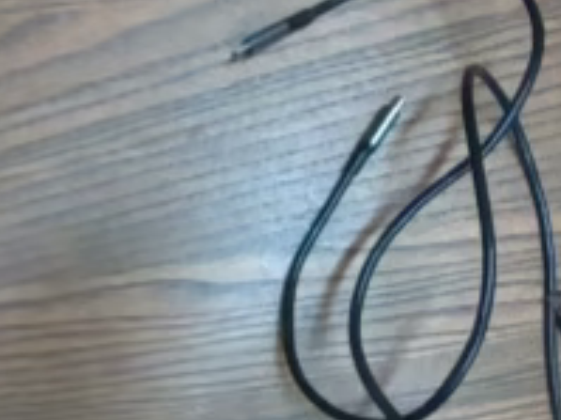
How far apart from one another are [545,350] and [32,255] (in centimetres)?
23.6

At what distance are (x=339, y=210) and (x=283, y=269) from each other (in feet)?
0.123

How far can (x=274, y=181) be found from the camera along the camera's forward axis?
1.373ft

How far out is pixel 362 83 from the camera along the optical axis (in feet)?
1.400

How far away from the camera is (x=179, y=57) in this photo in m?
0.420

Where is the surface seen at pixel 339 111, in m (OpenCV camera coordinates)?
(0.028, -0.046, 0.425)

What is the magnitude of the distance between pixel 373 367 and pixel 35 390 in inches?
5.78

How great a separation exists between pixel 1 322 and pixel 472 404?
0.211m

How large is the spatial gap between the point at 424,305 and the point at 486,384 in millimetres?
47

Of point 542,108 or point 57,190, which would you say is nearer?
point 57,190

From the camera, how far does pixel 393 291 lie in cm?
41.9

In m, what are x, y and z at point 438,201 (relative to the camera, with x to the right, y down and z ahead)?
(0.074, -0.004, 0.425)

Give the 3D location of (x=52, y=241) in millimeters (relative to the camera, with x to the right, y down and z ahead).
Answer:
(-98, 13, 407)

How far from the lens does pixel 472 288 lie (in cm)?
42.3

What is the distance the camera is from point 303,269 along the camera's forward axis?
415mm

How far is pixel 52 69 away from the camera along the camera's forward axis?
1.357ft

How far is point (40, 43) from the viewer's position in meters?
0.414

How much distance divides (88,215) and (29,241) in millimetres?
27

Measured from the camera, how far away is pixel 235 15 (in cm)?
42.4
